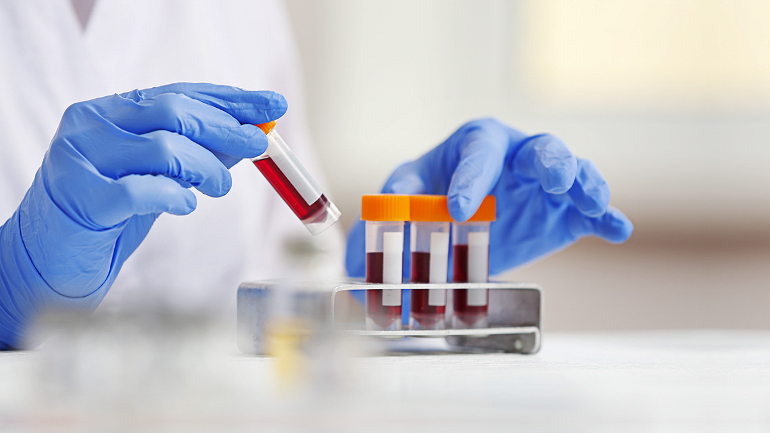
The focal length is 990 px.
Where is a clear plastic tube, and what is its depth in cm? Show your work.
Pixel: (295, 184)
Opposite edges: (258, 126), (326, 228)
Size in pixels = √((326 - 258)² + (228 - 126)²) = 123 px
Physical size ≈ 6.8 cm
Distance from the camera = focal length · physical size / size in pixels = 990 · 6.8 / 123 = 54.7 cm
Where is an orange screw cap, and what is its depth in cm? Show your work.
Pixel: (385, 207)
Opposite edges: (361, 207), (408, 207)
Size in pixels = 408 - 361 = 47 px
Physical size ≈ 2.5 cm
Distance from the camera = focal length · physical size / size in pixels = 990 · 2.5 / 47 = 52.7 cm
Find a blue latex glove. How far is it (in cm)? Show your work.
Pixel: (519, 190)
Opposite edges: (382, 188), (609, 197)
Size in pixels = √((609 - 382)² + (197 - 188)²) = 227 px
Physical size ≈ 14.7 cm
Distance from the camera = focal length · physical size / size in pixels = 990 · 14.7 / 227 = 64.1 cm
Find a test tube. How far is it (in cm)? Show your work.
Pixel: (384, 257)
Opposite edges: (382, 330), (384, 194)
Size in pixels = √((384 - 382)² + (330 - 194)²) = 136 px
Physical size ≈ 7.4 cm
Distance from the camera = focal length · physical size / size in pixels = 990 · 7.4 / 136 = 53.9 cm
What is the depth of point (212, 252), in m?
0.742
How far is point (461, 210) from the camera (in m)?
0.534
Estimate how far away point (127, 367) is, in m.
0.395
